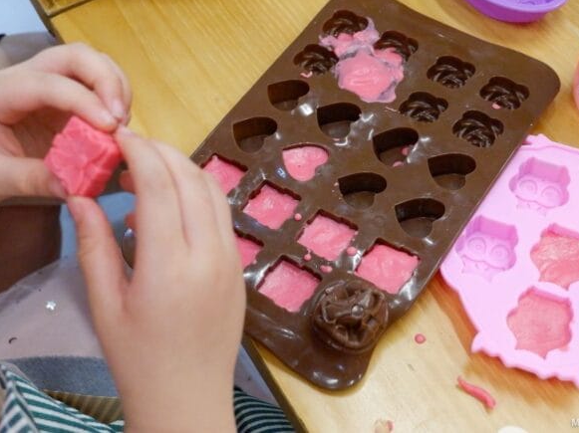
Depth of pixel (415,16) from the viewer?
Answer: 546 millimetres.
At what distance from the camera does the pink soap in mold cavity near (288,286) appear?
Answer: 471 millimetres.
Is pixel (147,325) nearer the camera than pixel (454,130), or is it the reverse?
Answer: Pixel (147,325).
distance camera pixel (518,316)
Answer: 457 millimetres.
Measure the pink soap in mold cavity near (288,286) to pixel (454,130), straight line.
Answer: 108 millimetres.
